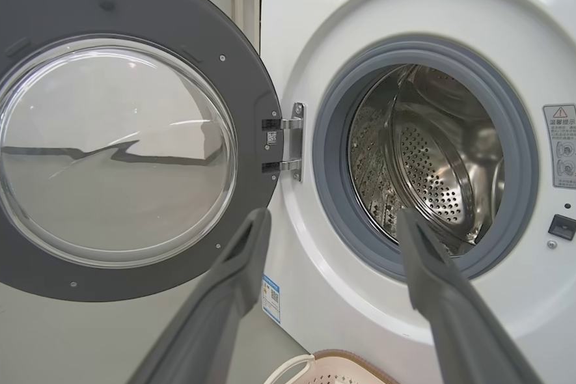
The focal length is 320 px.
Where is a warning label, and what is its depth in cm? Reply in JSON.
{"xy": [560, 113], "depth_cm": 30.0}
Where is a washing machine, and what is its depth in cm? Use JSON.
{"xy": [484, 84], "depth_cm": 33.8}
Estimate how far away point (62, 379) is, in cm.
57.7
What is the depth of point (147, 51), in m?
0.388
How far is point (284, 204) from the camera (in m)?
0.606
